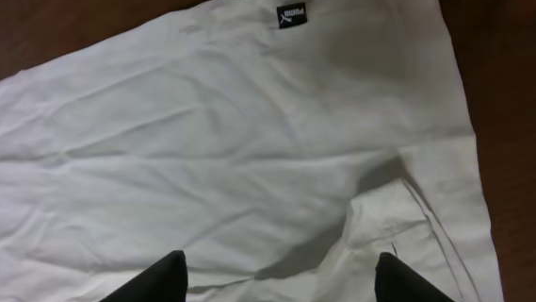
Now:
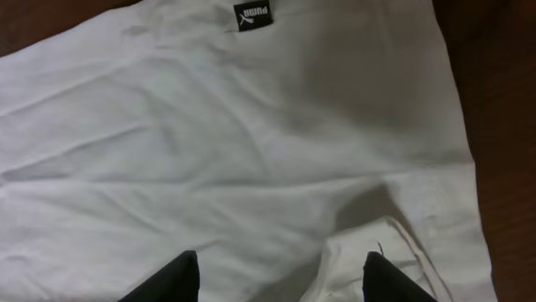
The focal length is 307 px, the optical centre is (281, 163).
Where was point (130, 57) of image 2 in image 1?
[183, 51]
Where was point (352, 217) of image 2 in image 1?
[372, 184]
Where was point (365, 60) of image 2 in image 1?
[383, 52]
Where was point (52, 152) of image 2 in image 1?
[111, 133]
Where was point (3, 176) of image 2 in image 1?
[67, 153]
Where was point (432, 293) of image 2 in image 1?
[441, 249]
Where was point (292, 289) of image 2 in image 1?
[318, 249]
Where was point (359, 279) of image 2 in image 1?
[376, 241]
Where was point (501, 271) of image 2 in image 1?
[499, 229]
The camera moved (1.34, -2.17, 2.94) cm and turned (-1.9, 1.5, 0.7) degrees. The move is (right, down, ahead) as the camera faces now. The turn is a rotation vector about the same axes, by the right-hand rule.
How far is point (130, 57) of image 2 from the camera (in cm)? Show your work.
Same point in image 1: (183, 51)
Lens distortion: small
With the camera's turn undone = (183, 51) rotated by (1.9, -1.5, -0.7) degrees = (171, 40)
Shift in x = 171 - 130 = 41 px
Pixels from centre = 171 - 281 = -110 px
Depth = (focal length * move right - pixels from centre * move ahead) / shift = (307 * 1.34 - (-110) * 2.94) / 41 = (411.38 - (-323.4)) / 41 = 734.78 / 41 = 17.9 cm
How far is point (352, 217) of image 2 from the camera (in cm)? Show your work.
Same point in image 1: (372, 184)
Lens distortion: small
With the camera's turn undone = (372, 184) rotated by (1.9, -1.5, -0.7) degrees = (363, 173)
Shift in y = 173 - 217 = -44 px
Pixels from centre = 173 - 163 = 10 px
Depth = (focal length * move down - pixels from centre * move ahead) / shift = (307 * (-2.17) - 10 * 2.94) / (-44) = (-666.19 - 29.4) / (-44) = -695.59 / (-44) = 15.8 cm
